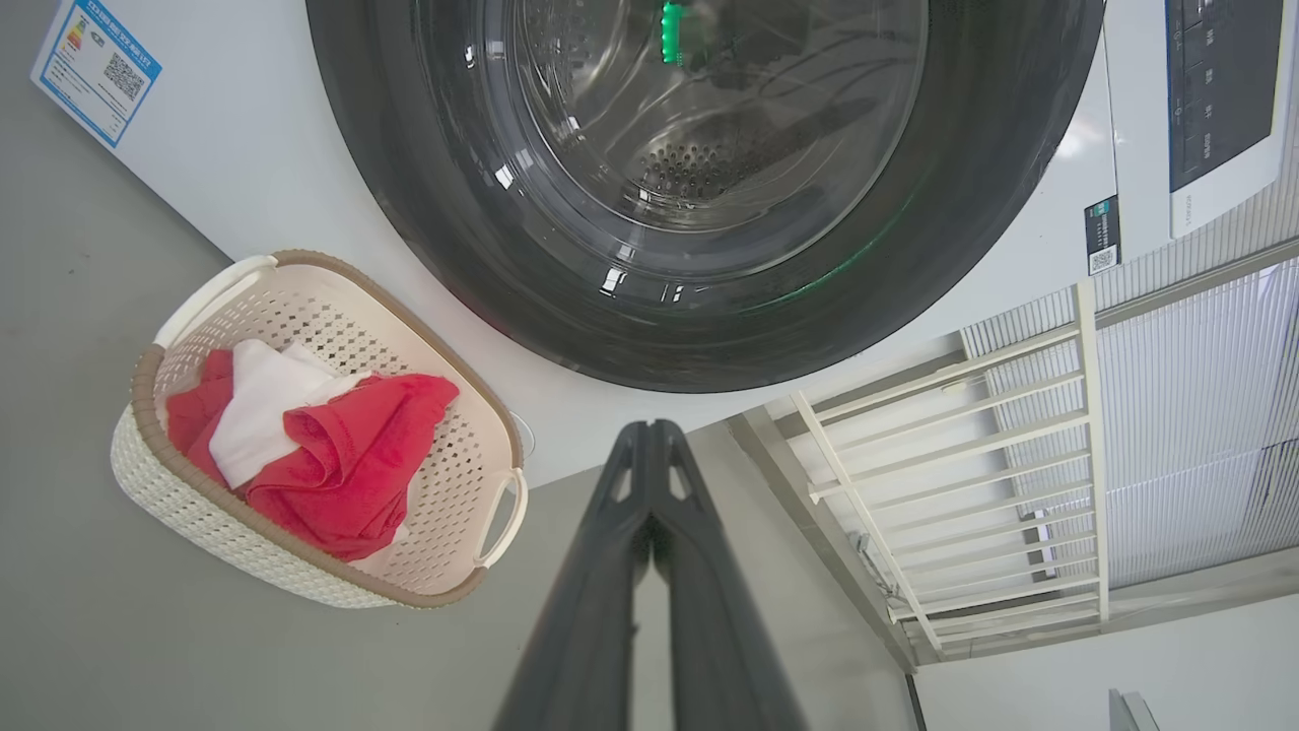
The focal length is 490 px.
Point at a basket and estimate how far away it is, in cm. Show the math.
Pixel: (286, 297)
Edge pixels: (240, 569), (417, 321)
Span in pixels = √((417 - 240)² + (569 - 321)²) = 305 px
Real span ≈ 25.9 cm
Distance from the camera = focal length × real span / span in pixels = 490 × 25.9 / 305 = 41.6 cm
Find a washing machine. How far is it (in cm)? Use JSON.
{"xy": [687, 199], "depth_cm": 43.1}
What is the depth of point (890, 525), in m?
2.002
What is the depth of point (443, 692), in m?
0.533
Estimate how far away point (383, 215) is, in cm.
43.7
